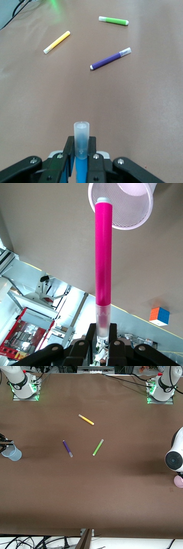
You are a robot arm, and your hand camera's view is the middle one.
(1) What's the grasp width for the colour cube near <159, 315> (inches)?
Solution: 3.3
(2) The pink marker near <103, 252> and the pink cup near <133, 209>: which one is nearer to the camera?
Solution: pink marker
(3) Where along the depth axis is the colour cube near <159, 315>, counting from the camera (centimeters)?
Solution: 63.3
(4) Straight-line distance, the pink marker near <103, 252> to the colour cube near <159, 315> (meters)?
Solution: 0.588
